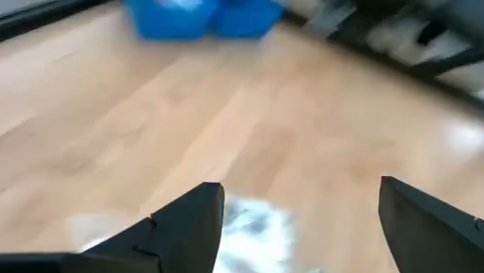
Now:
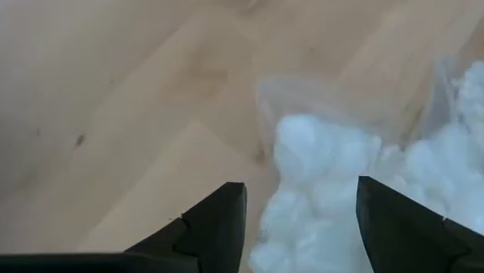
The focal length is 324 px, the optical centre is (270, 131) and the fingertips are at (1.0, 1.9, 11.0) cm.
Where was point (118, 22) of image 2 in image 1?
out of view
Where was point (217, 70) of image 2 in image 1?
[37, 217]
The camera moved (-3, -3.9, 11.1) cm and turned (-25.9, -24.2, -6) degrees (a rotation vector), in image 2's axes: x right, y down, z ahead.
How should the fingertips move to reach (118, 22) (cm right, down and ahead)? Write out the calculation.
Same point in image 1: out of view, so can't triangulate
Estimated depth ≈ 19.8 cm
Right of the camera = (x - centre x) · depth / focal length = (118 - 270) · 19.8 / 324 = -9.3 cm
Down from the camera = (y - centre y) · depth / focal length = (22 - 131) · 19.8 / 324 = -6.7 cm
Offset = (right, down, depth) - fingertips = (-9.3, -6.7, 19.8) - (1.0, 1.9, 11.0) = (-10.3, -8.6, 8.8) cm
Between the fingers? no
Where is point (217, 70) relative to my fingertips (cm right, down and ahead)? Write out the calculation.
Same point in image 1: (37, 217)
Lens distortion: small
Without the rotation = (37, 217) rotated by (25.9, 24.2, 6) degrees = (206, 50)
Shift in y = 50 - 70 = -20 px
Pixels from centre = 50 - 131 = -81 px
Depth = (focal length · move down - pixels from centre · move ahead) / shift = (324 · (-3.9) - (-81) · 11.1) / (-20) = (-1263.6 - (-899.1)) / (-20) = -364.5 / (-20) = 18.2 cm
Right of the camera = (x - centre x) · depth / focal length = (217 - 270) · 18.2 / 324 = -3.0 cm
Down from the camera = (y - centre y) · depth / focal length = (70 - 131) · 18.2 / 324 = -3.4 cm
Offset = (right, down, depth) - fingertips = (-3.0, -3.4, 18.2) - (1.0, 1.9, 11.0) = (-4.0, -5.3, 7.2) cm
Between the fingers? no
